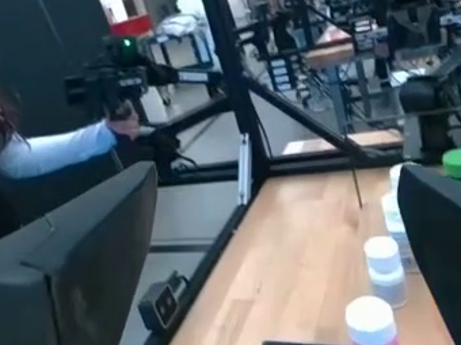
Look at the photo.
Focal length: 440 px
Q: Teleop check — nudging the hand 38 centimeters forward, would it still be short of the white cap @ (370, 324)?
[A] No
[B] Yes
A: [A] No
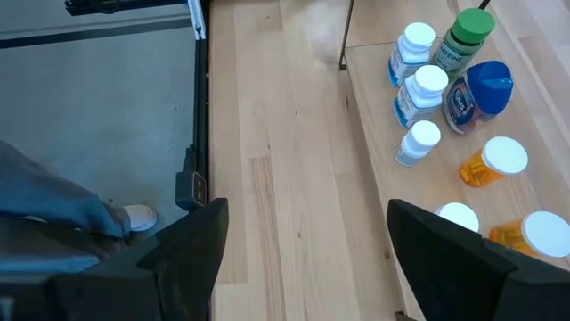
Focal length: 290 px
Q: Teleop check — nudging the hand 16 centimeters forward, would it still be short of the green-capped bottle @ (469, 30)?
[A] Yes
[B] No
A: [A] Yes
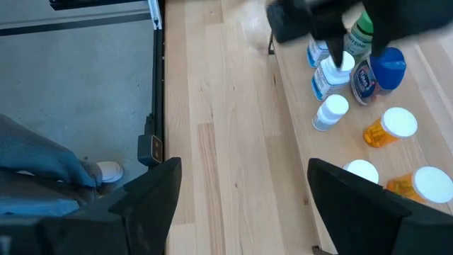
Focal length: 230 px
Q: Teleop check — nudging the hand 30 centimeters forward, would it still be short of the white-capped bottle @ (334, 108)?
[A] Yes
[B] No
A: [B] No
